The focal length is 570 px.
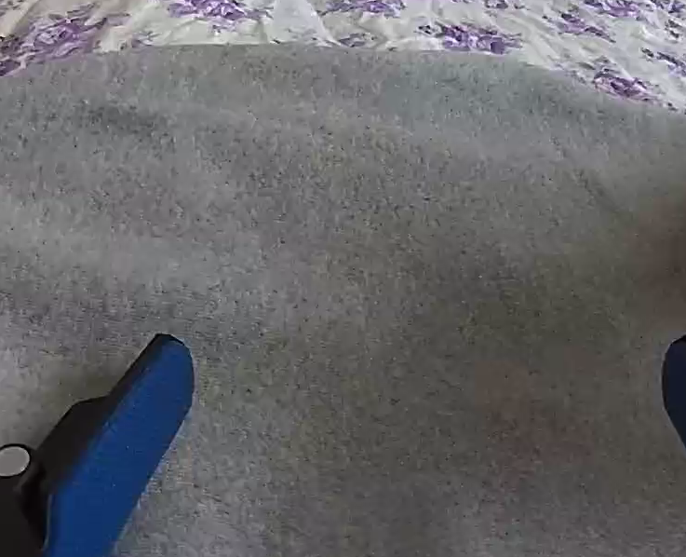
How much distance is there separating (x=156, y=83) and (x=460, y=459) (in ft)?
0.45

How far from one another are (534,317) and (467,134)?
7.5cm

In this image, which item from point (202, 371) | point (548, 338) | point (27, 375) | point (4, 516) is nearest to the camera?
point (4, 516)

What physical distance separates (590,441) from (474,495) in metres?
0.04

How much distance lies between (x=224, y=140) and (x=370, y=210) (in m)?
0.05

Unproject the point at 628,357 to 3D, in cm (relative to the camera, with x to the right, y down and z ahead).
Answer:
(8.5, 2.6, 15.7)

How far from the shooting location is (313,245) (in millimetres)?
160

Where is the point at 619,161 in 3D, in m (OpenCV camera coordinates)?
(0.113, -0.046, 0.212)

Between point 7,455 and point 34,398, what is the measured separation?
32 mm

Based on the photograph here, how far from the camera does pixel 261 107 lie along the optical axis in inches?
6.91

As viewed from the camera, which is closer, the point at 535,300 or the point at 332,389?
the point at 332,389

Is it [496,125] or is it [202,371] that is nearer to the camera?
[202,371]

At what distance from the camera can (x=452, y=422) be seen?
0.14m

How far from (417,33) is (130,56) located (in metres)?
0.20

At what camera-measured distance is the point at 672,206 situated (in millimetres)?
201

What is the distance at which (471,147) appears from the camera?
0.647ft

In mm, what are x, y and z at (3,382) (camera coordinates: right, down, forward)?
(-72, 24, 104)

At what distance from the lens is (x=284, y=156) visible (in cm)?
17.1

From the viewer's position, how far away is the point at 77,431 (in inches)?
3.30

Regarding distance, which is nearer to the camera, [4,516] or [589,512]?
[4,516]

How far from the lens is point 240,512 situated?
0.11m

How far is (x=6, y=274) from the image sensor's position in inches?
4.58

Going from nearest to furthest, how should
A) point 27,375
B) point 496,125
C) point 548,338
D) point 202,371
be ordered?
point 27,375
point 202,371
point 548,338
point 496,125
